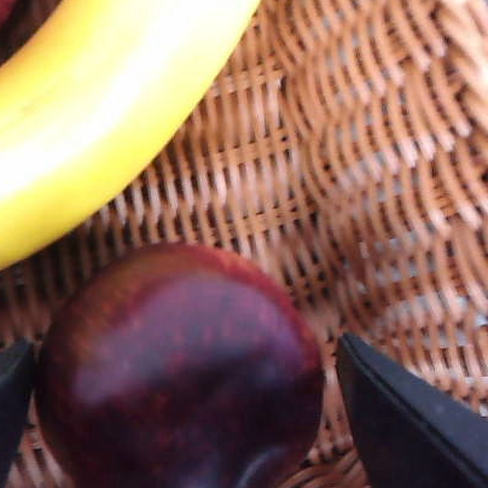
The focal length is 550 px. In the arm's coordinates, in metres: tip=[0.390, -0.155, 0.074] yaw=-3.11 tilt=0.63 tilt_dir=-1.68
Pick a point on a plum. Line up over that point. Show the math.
Plum: pixel (179, 377)
Where the gripper would land: (192, 352)
Offset right in the picture ≈ -0.004 m
Offset up in the picture ≈ -0.006 m
Picture right, in the arm's axes = (cos(yaw), sin(yaw)) = (cos(-3.11), sin(-3.11)) = (-1.000, -0.032)
Picture up, in the arm's axes = (-sin(yaw), cos(yaw)) = (0.032, -1.000)
Move = offset right * picture right + offset up * picture up = -0.004 * (-1.000, -0.032) + (-0.006) * (0.032, -1.000) = (0.004, 0.006) m
Goal = tip + move = (0.390, -0.155) + (0.004, 0.006) = (0.394, -0.149) m
Distance to move = sqrt(0.004^2 + 0.006^2) = 0.007 m
Already lined up (within 0.02 m)? 0.007 < 0.02, so yes
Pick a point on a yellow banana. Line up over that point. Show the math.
Yellow banana: pixel (34, 135)
Where the gripper would land: (192, 352)
Offset right in the picture ≈ -0.036 m
Offset up in the picture ≈ 0.046 m
Picture right, in the arm's axes = (cos(yaw), sin(yaw)) = (cos(-3.11), sin(-3.11)) = (-1.000, -0.032)
Picture up, in the arm's axes = (-sin(yaw), cos(yaw)) = (0.032, -1.000)
Move = offset right * picture right + offset up * picture up = -0.036 * (-1.000, -0.032) + 0.046 * (0.032, -1.000) = (0.037, -0.045) m
Goal = tip + move = (0.390, -0.155) + (0.037, -0.045) = (0.427, -0.200) m
Distance to move = sqrt(0.037^2 + (-0.045)^2) = 0.058 m
Already lined up (within 0.02 m)? 0.058 >= 0.02, so no
